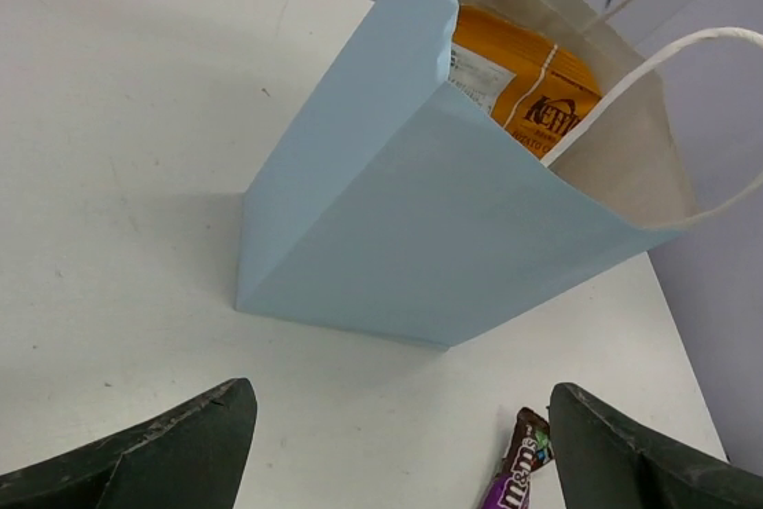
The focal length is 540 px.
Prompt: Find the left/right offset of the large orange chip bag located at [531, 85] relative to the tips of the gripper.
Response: Should be 75 millimeters right.

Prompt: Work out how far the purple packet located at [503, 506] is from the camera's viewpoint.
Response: Depth: 482 millimeters.

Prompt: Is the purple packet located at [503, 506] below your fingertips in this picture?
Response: Yes.

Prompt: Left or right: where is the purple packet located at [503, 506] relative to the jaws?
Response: I'm going with right.

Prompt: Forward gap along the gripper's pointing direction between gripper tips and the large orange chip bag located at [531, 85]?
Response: Roughly 256 millimeters ahead of the tips.

